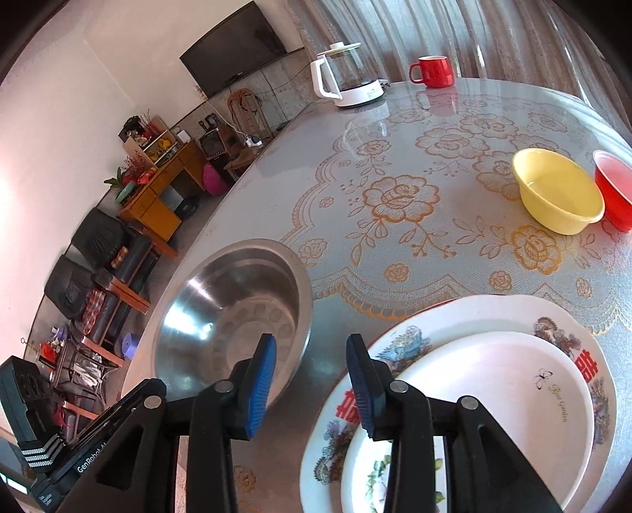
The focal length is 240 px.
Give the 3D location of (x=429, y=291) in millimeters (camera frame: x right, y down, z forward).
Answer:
(96, 13, 179)

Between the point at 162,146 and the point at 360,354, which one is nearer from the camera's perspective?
the point at 360,354

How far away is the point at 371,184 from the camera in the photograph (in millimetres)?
285

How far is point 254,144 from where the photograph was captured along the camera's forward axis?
1959 mm

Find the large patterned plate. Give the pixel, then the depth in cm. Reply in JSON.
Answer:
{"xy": [434, 336], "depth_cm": 12.5}

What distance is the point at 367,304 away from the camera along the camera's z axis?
0.648 ft

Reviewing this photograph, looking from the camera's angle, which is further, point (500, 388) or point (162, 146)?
point (162, 146)

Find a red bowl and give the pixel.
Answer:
(614, 193)

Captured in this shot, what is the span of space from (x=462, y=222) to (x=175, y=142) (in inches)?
129.22

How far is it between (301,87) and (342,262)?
204.8cm

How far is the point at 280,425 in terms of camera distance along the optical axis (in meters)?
0.17

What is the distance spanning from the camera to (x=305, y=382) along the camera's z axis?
180 millimetres

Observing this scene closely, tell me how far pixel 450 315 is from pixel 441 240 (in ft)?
0.33

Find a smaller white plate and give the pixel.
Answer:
(486, 399)

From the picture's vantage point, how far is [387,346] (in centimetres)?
13.0

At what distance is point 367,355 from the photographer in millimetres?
95

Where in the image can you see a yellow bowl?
(557, 193)

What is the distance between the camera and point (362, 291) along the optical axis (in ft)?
0.68

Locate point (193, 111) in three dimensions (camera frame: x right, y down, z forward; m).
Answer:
(-1.286, -1.800, 1.983)

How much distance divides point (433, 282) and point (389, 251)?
0.05 meters

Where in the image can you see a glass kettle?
[348,82]

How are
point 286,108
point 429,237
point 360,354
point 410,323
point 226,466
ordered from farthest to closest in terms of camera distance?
point 286,108
point 429,237
point 410,323
point 360,354
point 226,466

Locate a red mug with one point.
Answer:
[432,71]
